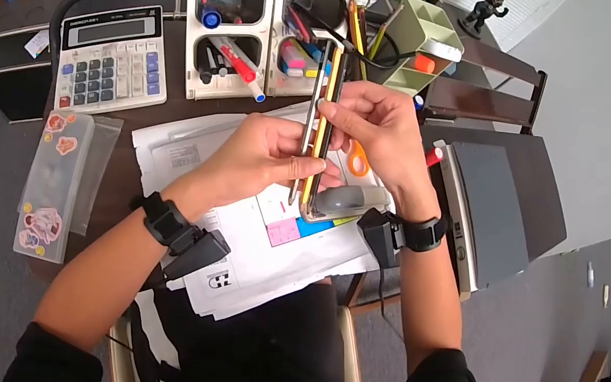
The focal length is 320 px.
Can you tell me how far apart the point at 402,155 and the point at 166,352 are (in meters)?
0.475

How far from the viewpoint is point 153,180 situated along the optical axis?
34.3cm

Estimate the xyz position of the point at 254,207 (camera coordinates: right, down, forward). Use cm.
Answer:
(-6.1, 2.0, 37.8)

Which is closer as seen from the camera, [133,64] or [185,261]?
[185,261]

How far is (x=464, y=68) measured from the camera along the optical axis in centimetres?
131.8

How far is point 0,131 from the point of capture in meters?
0.798

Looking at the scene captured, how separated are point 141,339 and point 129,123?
1.324ft

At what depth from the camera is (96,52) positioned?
1.120 ft

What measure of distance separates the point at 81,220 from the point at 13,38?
87.9cm

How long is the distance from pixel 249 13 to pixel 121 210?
33.3cm

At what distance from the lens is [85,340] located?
0.239 meters

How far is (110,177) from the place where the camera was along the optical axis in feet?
1.075

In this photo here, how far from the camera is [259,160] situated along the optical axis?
0.954ft

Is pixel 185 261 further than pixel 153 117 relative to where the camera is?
No

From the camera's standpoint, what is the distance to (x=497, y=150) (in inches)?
29.10

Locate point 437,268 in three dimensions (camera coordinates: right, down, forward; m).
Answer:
(0.154, 0.089, 0.338)

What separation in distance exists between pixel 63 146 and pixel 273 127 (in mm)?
253

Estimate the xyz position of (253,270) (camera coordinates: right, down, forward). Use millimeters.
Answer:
(-59, 92, 358)

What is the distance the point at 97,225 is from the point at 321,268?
0.276 meters

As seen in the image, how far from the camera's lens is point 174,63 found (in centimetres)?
40.6
